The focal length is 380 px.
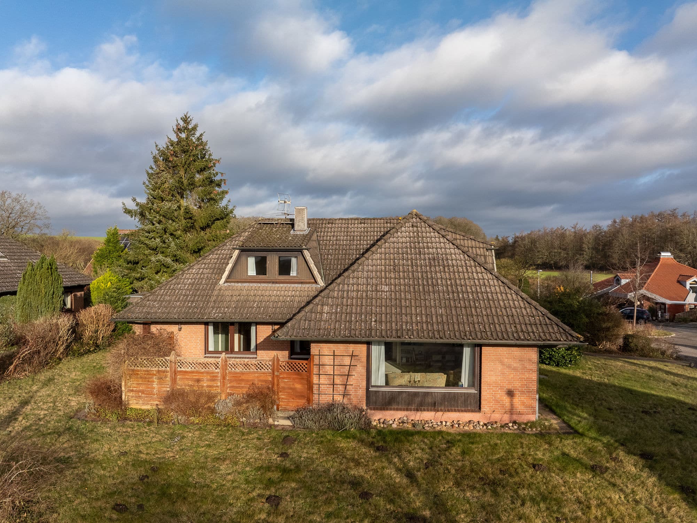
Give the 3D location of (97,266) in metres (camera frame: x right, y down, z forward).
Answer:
(-24.33, 0.50, 36.39)

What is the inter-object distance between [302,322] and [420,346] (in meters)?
3.42

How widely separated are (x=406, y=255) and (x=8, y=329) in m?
17.8

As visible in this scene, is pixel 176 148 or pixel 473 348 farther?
pixel 176 148

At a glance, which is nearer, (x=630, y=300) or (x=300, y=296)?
(x=300, y=296)

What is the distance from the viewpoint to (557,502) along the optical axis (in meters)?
7.14

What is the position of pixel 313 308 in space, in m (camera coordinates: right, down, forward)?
(-1.01, 1.38, 10.96)

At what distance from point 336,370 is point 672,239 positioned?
62.8 metres

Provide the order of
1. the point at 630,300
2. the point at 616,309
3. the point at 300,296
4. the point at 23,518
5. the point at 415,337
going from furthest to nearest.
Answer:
the point at 630,300 → the point at 616,309 → the point at 300,296 → the point at 415,337 → the point at 23,518

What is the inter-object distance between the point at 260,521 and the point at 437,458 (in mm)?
4155

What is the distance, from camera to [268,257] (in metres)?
14.1

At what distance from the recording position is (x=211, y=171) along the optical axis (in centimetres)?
2812

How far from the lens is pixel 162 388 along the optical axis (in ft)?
35.6

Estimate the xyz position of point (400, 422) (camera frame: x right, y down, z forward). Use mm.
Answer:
(1437, 4475, 10460)

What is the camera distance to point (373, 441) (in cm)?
941

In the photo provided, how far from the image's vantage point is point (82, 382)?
14.0 meters

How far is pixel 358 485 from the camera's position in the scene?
758 cm

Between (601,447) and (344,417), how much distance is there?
639 centimetres

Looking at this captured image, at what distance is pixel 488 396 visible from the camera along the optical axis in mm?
10399

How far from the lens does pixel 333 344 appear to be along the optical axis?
34.9 feet

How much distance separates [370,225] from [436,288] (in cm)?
561

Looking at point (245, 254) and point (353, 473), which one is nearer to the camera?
point (353, 473)

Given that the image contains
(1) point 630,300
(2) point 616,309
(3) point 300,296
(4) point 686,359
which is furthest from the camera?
(1) point 630,300
